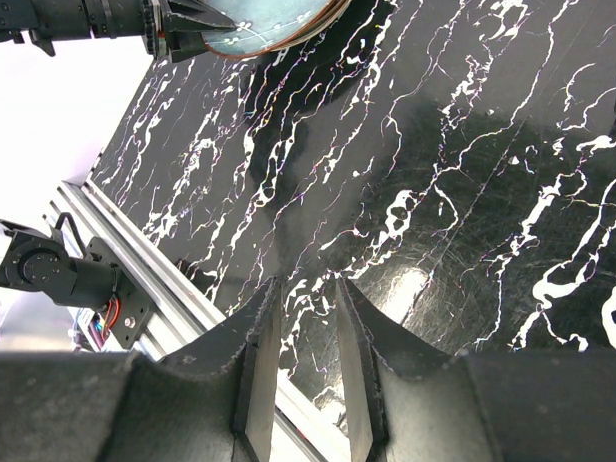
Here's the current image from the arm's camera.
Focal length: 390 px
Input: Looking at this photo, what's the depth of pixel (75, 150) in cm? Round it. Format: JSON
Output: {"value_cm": 73}
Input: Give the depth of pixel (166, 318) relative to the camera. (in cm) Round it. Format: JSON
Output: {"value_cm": 47}
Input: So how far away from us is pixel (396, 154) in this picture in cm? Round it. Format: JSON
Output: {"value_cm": 36}
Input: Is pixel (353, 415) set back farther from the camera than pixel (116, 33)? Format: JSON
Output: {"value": false}
